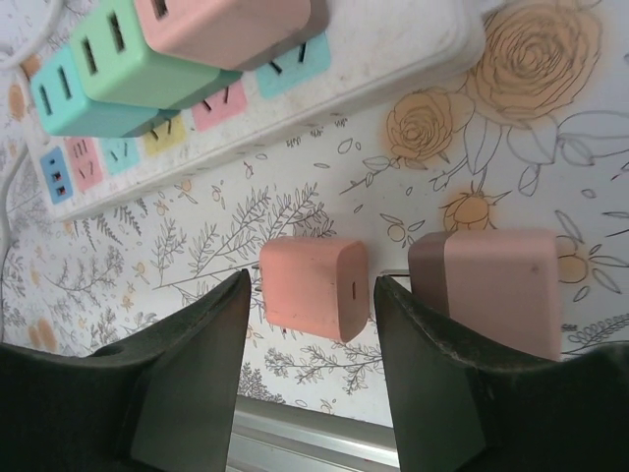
1. In the camera view, which way is the pink socket at (315, 279) from the teal socket at (69, 113): left or right?
right
2. In image coordinates, is the end effector's position left of the power strip? (Y/N)
Y
3. Left or right: which lateral move takes the gripper away from the plug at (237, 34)?
right
4. To reach the plug, which vertical direction in the picture must the teal socket at (69, 113) travel?
up
5. In the image, should the pink socket at (315, 279) move up or down to reach the teal socket at (69, 113)?
up
6. To drag the pink socket at (315, 279) across to the power strip, does it go up or down in the image?
up
